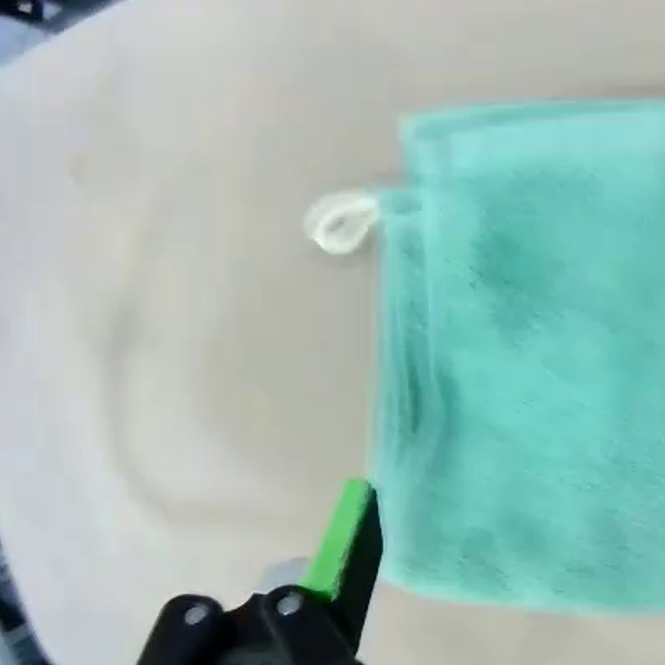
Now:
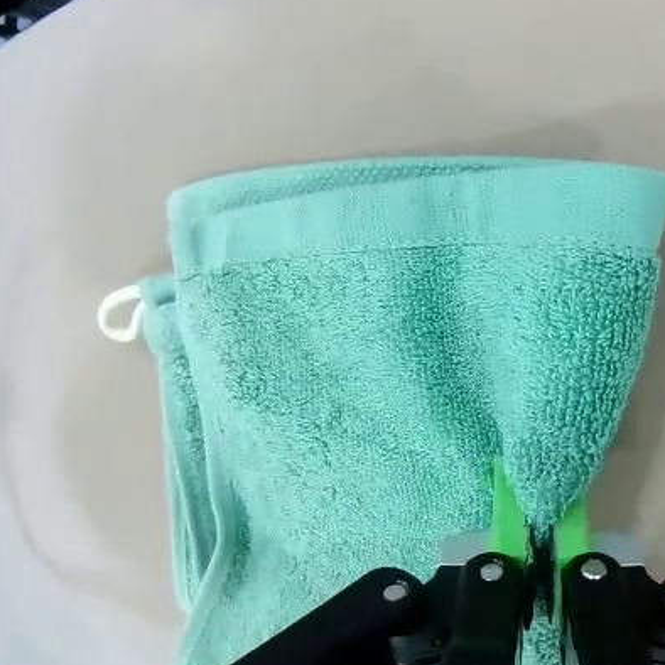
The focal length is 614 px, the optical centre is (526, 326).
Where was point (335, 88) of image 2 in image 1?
[575, 29]
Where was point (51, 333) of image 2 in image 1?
[216, 255]
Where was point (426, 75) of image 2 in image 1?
[657, 24]
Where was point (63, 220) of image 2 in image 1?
[245, 143]
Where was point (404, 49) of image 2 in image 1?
[637, 4]
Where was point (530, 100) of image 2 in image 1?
out of view
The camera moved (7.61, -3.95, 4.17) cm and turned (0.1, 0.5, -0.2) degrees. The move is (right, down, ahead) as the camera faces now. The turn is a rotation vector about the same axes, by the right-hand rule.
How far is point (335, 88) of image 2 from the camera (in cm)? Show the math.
In image 1: (575, 29)
Lens distortion: too large to triangulate
Estimated depth: about 17.3 cm
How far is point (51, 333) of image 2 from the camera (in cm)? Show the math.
In image 1: (216, 255)
Lens distortion: too large to triangulate
Estimated depth: about 24.0 cm
